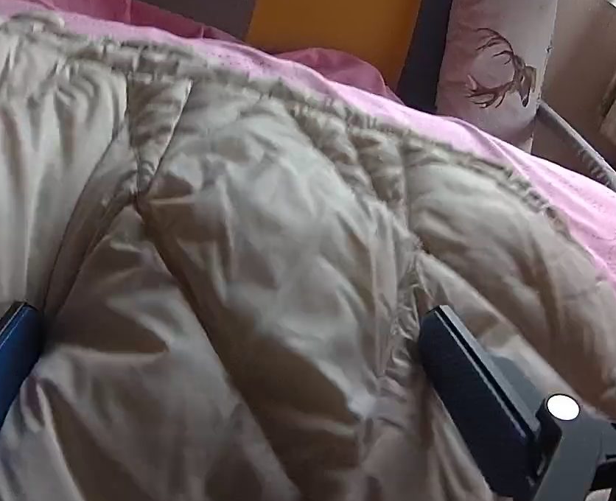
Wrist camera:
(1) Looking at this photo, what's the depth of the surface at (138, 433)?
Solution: Around 0.091m.
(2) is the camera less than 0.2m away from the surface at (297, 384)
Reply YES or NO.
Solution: YES
